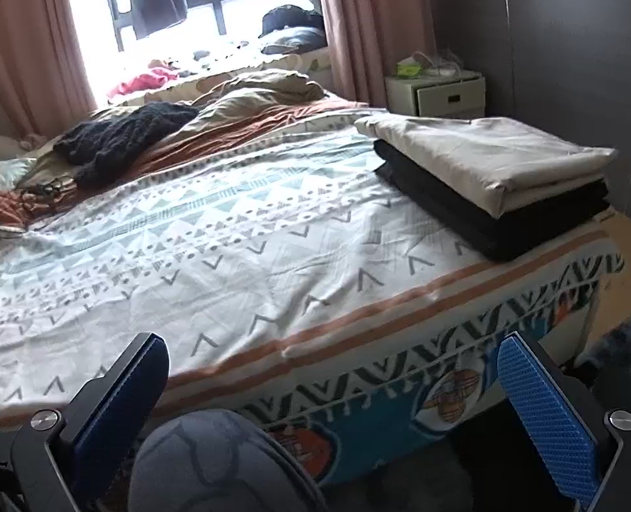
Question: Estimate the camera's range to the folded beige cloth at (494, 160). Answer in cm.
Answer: The depth is 52.7 centimeters.

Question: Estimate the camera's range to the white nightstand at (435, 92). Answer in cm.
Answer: The depth is 169.8 centimeters.

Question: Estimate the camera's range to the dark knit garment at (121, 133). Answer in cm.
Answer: The depth is 129.8 centimeters.

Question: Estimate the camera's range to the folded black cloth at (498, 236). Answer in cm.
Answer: The depth is 51.0 centimeters.

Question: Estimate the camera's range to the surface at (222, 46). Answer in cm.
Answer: The depth is 229.7 centimeters.

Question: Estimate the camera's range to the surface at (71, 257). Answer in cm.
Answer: The depth is 83.4 centimeters.

